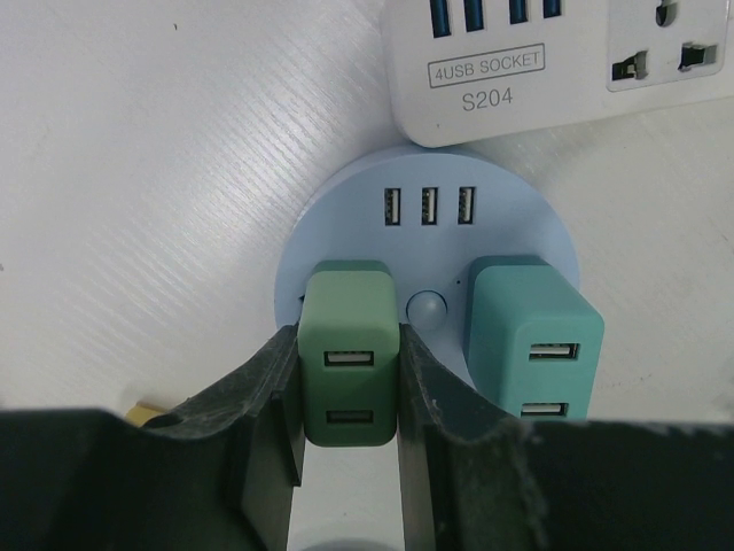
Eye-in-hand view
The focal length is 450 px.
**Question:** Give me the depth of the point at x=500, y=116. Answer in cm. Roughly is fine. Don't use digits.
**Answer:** Thirteen centimetres

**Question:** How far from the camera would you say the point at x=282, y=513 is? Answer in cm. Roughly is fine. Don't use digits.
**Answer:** Seven centimetres

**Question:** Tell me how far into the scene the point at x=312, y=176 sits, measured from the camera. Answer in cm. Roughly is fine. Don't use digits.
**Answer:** Seventeen centimetres

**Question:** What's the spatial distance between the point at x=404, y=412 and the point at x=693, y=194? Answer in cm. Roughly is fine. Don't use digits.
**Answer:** Sixteen centimetres

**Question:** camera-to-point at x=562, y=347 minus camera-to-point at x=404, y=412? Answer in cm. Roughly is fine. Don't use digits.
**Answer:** Four centimetres

